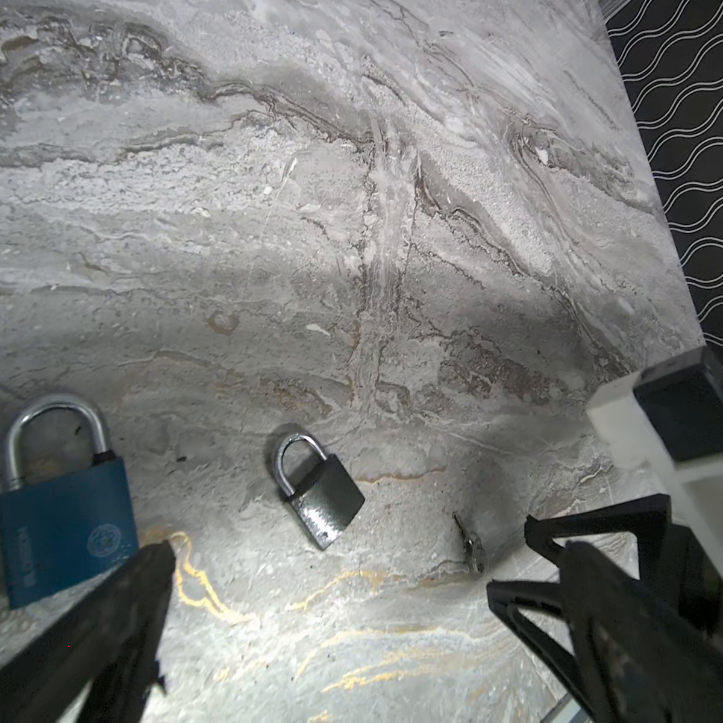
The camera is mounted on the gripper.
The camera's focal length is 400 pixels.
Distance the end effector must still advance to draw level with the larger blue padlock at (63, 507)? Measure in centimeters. 4.0 centimeters.
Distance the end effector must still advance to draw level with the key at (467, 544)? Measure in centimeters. 10.7 centimeters.
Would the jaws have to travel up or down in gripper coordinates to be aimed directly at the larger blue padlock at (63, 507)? Down.
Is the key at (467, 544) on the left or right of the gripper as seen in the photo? Right.
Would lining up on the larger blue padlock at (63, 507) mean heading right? No.
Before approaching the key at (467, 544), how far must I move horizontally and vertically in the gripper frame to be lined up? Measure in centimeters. Right by 6.2 centimeters, then down by 13.0 centimeters.
